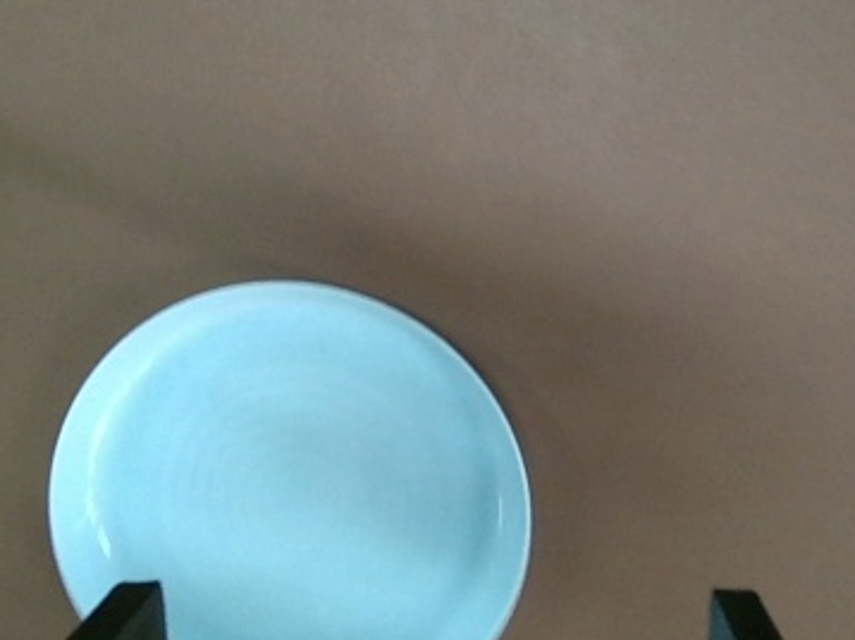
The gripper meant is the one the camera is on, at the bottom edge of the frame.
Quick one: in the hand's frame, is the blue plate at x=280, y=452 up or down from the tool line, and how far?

Down 0.033 metres

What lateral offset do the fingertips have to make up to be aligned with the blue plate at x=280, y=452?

Left 0.077 metres

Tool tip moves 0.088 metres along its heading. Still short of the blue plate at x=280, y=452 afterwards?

Yep

